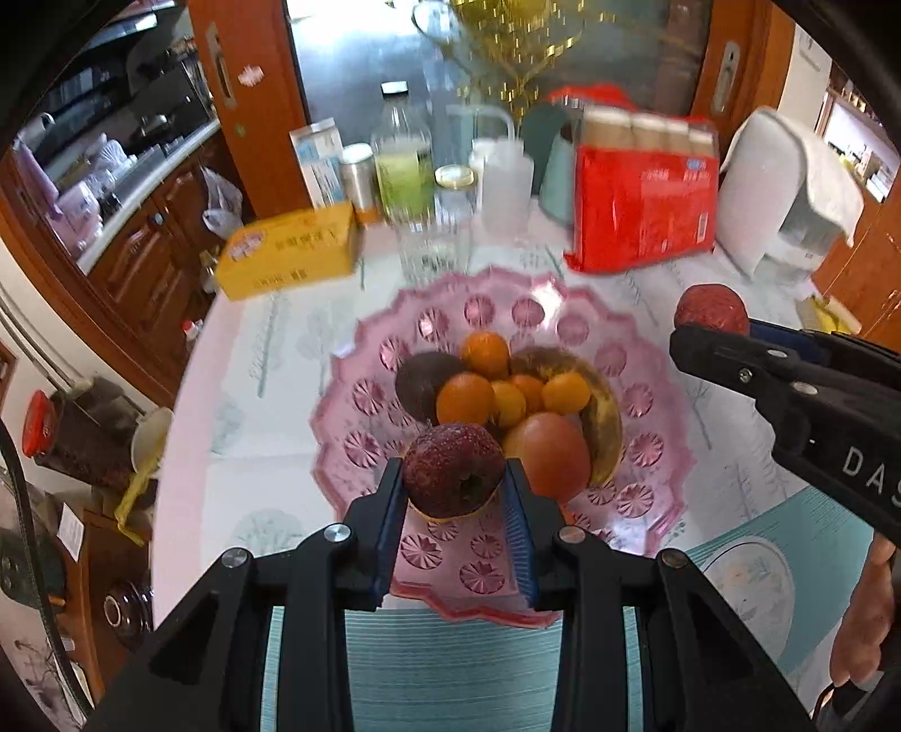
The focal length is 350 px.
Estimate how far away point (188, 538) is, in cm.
24.0
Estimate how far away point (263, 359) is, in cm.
33.8
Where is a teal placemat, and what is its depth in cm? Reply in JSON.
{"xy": [450, 664], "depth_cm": 19.8}
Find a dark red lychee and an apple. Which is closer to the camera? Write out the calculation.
Dark red lychee: pixel (453, 470), depth ≈ 10.1 cm
Apple: pixel (549, 450), depth ≈ 21.5 cm
Compare the depths: 10.1 < 21.5
Closer: dark red lychee
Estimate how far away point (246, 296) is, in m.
0.385
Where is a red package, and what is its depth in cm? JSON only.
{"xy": [642, 214], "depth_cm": 32.0}
